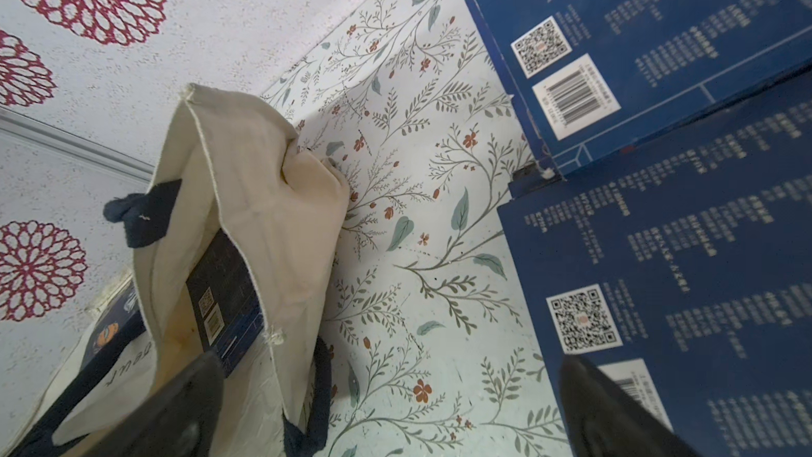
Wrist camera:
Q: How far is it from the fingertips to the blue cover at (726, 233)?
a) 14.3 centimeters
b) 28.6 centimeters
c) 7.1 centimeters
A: a
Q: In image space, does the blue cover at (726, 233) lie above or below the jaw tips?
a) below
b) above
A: b
